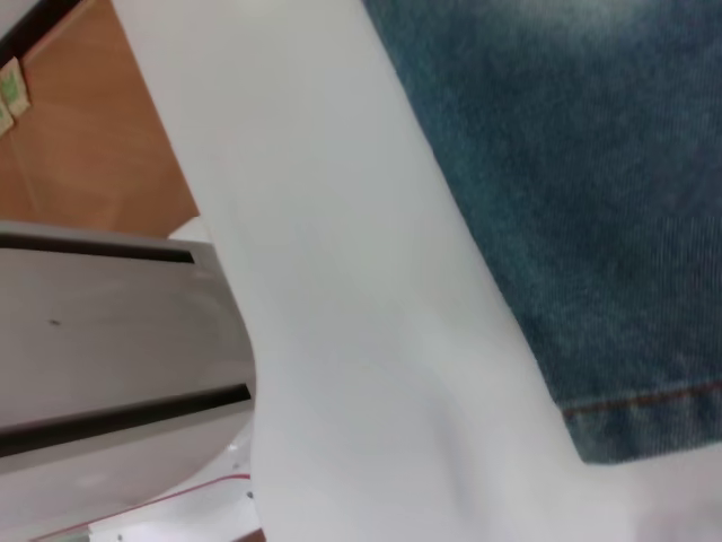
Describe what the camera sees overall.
A piece of blue denim clothing with a stitched hem lies on a smooth white surface, filling much of the right side. On the left, past the edge of that surface, there is a pale grey object with dark bands and a patch of orange-brown floor. The picture is slightly blurry.

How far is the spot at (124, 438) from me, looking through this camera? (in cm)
50 cm

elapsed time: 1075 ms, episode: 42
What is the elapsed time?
The elapsed time is 1075 ms.

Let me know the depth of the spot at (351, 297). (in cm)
24 cm

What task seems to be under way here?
Probably handling or folding a denim garment.

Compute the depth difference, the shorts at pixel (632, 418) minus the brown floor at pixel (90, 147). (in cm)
-110 cm

